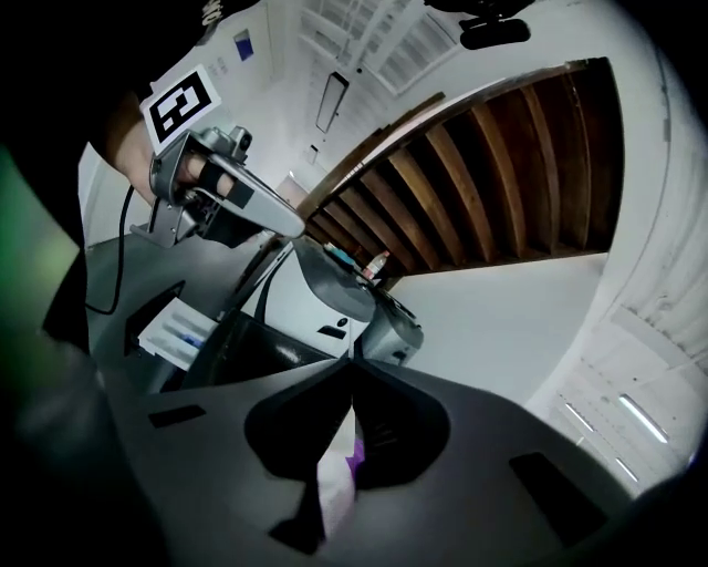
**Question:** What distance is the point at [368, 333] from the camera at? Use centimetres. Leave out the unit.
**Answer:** 113.6

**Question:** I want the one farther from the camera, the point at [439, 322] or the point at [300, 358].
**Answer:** point at [439, 322]

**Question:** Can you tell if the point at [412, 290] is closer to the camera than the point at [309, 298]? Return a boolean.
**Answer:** false

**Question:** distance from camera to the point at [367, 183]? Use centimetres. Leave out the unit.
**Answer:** 113.3

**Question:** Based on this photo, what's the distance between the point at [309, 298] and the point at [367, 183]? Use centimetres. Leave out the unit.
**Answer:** 97.4

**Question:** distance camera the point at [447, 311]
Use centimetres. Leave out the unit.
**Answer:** 136.0

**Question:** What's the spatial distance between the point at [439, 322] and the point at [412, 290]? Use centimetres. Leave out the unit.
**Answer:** 48.9

